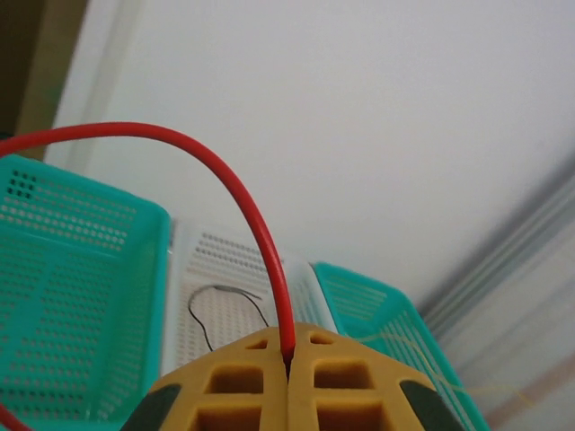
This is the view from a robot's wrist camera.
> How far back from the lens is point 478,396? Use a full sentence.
The camera is separated from point 478,396 by 80.4 centimeters.
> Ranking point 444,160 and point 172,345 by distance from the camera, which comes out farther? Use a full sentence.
As for point 444,160 and point 172,345, the farther away is point 444,160.
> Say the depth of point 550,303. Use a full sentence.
Relative to the camera, point 550,303 sits at a depth of 75.0 centimeters.
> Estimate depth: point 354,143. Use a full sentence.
Point 354,143 appears at a camera distance of 68.5 centimeters.
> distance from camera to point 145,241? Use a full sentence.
Point 145,241 appears at a camera distance of 54.1 centimeters.
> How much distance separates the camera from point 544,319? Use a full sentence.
Point 544,319 lies at roughly 75.0 centimeters from the camera.
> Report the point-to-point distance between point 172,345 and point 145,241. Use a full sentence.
Going straight from point 172,345 to point 145,241 covers 21.8 centimeters.
